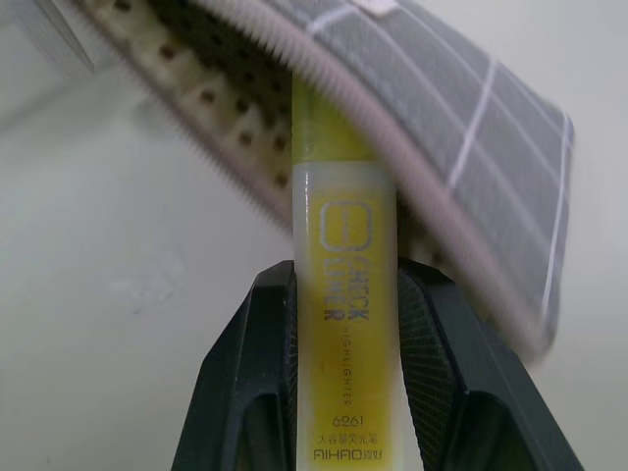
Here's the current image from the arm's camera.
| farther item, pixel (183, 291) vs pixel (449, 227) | Pixel (183, 291). |
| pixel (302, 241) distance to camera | 8.8 cm. |
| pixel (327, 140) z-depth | 8.5 cm. |
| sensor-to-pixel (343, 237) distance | 8.6 cm. |
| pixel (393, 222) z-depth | 8.7 cm. |
